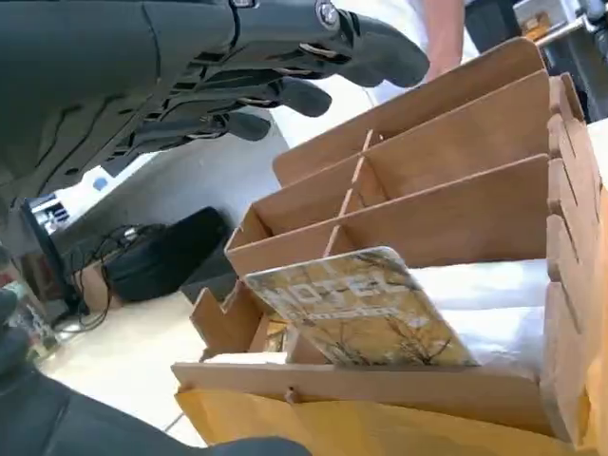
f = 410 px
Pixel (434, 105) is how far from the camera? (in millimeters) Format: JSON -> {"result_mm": 228}
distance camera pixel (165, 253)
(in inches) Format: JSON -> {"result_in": 32.1}
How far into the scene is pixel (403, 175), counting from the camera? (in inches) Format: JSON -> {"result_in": 9.0}
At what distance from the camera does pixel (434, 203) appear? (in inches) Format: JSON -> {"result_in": 6.9}
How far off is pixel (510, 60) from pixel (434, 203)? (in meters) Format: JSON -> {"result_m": 0.086}
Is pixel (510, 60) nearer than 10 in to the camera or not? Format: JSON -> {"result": true}
